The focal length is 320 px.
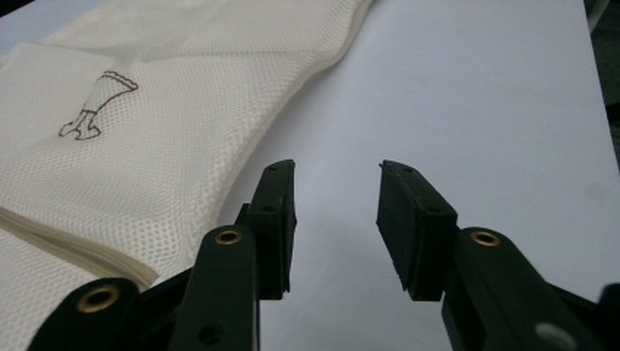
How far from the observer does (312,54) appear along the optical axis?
0.816ft

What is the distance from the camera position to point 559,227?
0.536 ft

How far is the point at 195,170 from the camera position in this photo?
0.21 m

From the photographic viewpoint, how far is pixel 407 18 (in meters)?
0.32

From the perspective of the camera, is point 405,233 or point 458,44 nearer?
point 405,233

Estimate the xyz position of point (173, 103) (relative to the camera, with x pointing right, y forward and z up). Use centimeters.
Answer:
(-11.4, 26.5, 6.0)

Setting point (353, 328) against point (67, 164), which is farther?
point (67, 164)

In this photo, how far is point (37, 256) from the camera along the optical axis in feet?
0.61

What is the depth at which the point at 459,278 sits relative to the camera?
6.8 centimetres

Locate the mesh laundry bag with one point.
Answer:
[167,110]

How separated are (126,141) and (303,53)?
0.16 meters

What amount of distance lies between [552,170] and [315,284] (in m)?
0.15

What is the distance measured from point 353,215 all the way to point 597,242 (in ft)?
0.40

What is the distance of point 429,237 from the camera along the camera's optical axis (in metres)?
0.07

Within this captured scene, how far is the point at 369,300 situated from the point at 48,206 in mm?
215

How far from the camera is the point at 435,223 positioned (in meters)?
0.07

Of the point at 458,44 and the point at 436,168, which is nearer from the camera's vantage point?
the point at 436,168

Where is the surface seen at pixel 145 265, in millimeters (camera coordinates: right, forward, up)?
(-89, 172, -49)
